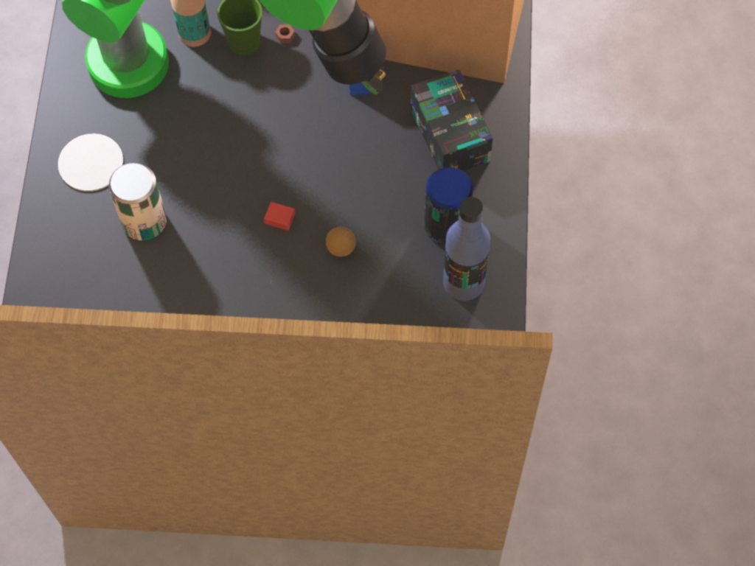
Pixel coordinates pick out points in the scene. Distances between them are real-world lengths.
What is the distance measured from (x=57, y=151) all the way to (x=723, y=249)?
1.29m

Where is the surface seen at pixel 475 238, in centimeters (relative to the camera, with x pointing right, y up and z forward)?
(13.1, 6.0, 203.8)

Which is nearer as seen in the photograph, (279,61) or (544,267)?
(279,61)

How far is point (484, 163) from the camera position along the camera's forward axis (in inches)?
89.78

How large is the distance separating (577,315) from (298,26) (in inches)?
44.14

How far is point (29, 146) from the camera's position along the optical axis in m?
3.00

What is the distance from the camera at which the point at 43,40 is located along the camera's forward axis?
10.177 ft

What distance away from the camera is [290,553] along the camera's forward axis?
2.65 metres

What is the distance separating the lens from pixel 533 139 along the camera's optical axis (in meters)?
2.99

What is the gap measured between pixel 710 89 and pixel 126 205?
54.65 inches

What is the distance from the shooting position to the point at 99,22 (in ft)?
7.11

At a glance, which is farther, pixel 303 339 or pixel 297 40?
pixel 297 40

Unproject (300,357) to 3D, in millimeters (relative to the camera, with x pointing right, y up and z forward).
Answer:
(-95, -93, 1892)

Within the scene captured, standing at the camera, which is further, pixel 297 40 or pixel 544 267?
pixel 544 267

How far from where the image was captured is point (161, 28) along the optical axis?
239.0 cm

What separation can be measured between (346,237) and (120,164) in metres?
0.37

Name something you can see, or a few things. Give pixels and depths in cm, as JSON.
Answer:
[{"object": "box", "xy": [450, 121], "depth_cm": 223.2}, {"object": "coaster", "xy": [89, 162], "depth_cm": 228.5}]

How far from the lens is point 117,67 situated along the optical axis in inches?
90.67
